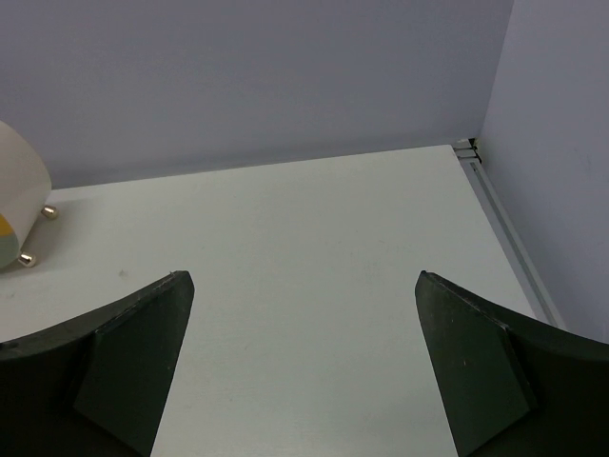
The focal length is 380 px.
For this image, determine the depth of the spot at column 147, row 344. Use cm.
10.9cm.

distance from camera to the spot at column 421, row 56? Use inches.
25.7in.

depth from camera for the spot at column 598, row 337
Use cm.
46.2cm.

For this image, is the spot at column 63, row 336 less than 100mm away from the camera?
Yes.

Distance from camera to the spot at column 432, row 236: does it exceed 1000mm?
No.

